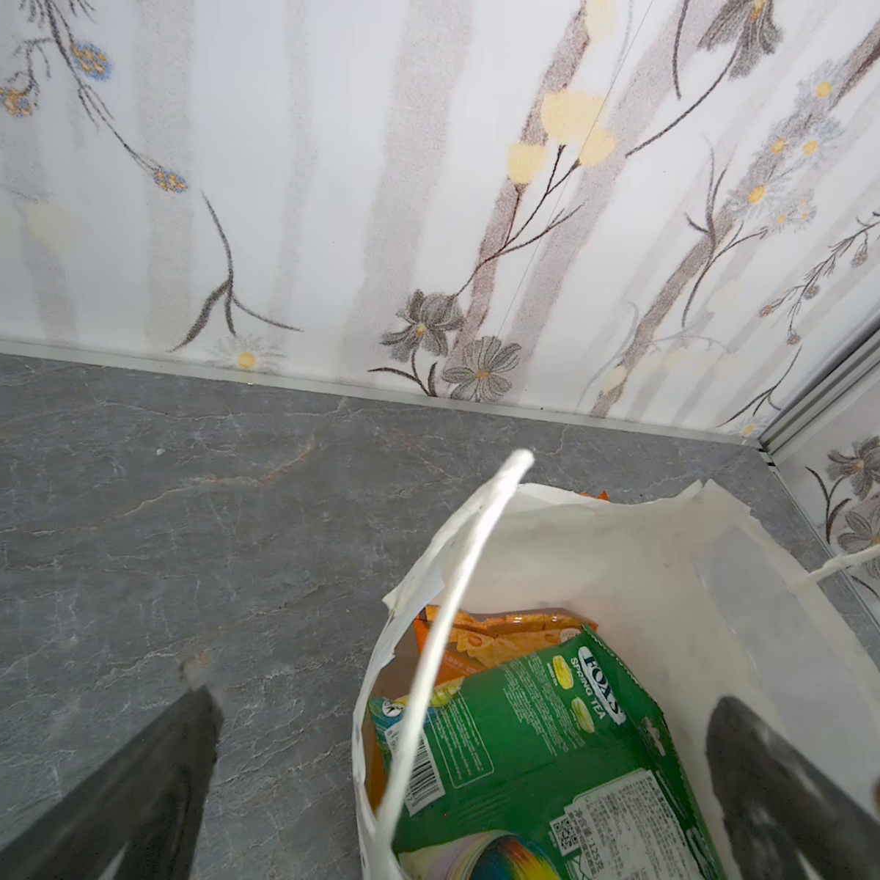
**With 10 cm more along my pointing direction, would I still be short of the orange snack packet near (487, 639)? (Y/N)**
Y

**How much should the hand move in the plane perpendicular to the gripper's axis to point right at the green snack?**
Right 4.3 cm, down 15.2 cm

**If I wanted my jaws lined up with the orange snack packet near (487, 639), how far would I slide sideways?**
Right 1.9 cm

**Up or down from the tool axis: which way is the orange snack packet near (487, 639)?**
Down

